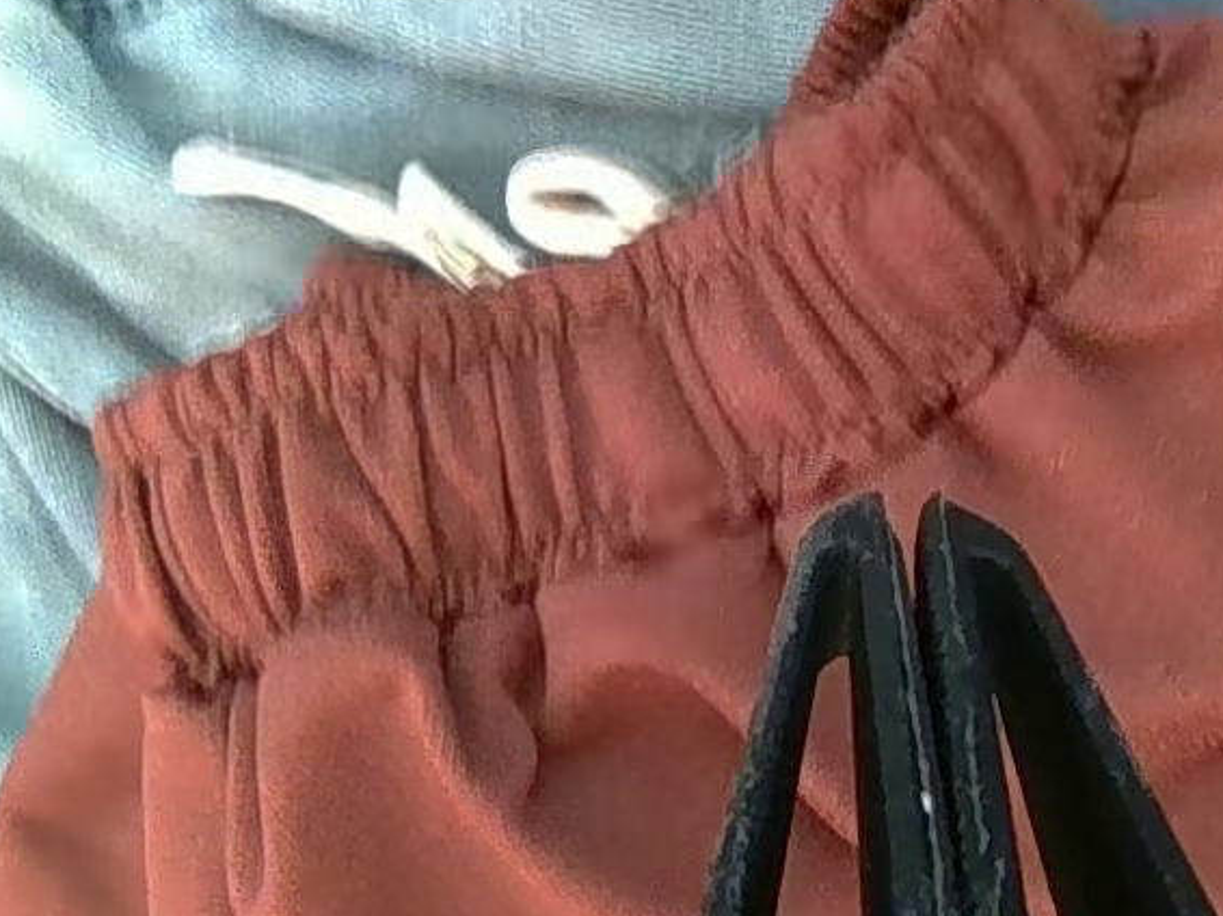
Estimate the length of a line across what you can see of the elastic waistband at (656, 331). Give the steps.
Actual span ≈ 14.5 cm
Edge pixels: (137, 627), (1149, 50)
Span in the image = √((1149 - 137)² + (627 - 50)²) = 1165 px
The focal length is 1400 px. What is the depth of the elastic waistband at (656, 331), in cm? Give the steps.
Depth = focal length × actual span / span in the image = 1400 × 14.5 / 1165 = 17.4 cm
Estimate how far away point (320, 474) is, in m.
0.163
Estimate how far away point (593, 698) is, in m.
0.163
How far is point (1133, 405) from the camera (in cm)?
16.4
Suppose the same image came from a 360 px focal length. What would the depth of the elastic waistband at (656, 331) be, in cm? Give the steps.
Depth = focal length × actual span / span in the image = 360 × 14.5 / 1165 = 4.5 cm
